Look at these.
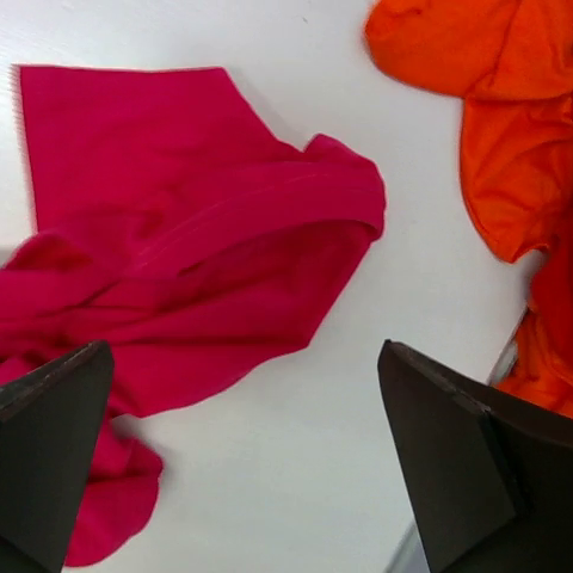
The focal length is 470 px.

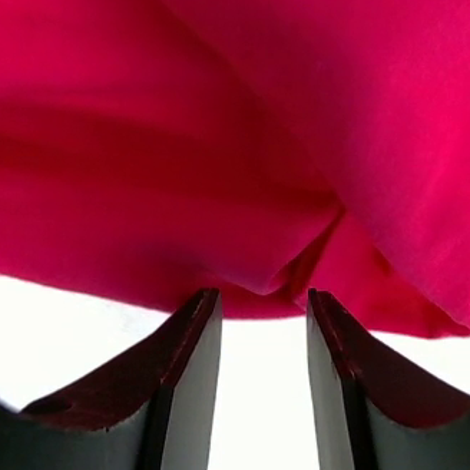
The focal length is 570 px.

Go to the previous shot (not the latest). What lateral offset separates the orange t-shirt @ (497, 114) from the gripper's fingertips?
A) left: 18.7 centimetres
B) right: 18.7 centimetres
B
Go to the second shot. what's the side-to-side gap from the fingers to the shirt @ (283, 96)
right: 0.4 centimetres
